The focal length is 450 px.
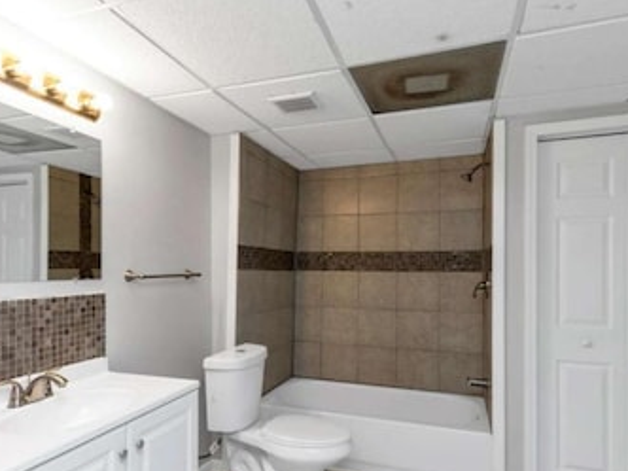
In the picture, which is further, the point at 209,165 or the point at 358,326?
the point at 358,326

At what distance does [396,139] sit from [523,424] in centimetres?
183

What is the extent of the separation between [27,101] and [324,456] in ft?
6.41

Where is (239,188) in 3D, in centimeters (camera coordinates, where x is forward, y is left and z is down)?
(277, 46, -28)

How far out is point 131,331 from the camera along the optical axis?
210 centimetres

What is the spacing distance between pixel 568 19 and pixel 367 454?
7.74ft

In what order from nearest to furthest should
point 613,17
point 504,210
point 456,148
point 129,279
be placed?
point 613,17 → point 129,279 → point 504,210 → point 456,148

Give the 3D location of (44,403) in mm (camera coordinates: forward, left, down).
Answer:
(1489, 933, 587)

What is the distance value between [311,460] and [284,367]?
53.3 inches

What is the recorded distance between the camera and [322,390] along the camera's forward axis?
11.3 feet

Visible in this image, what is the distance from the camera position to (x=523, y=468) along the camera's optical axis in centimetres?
235

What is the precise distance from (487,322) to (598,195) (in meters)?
1.00

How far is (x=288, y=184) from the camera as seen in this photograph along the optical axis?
357 centimetres

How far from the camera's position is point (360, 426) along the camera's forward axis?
263 centimetres

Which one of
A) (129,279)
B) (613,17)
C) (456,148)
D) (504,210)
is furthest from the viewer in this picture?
(456,148)

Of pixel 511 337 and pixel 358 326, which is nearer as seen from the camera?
pixel 511 337

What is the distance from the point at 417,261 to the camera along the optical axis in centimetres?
346

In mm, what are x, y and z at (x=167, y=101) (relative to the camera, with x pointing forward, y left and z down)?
(2280, 739, -662)

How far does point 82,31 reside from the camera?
1646 millimetres

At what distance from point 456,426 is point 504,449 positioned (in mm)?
376

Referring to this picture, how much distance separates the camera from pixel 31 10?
5.01 feet

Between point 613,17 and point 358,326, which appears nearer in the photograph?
point 613,17

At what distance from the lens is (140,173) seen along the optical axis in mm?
2214
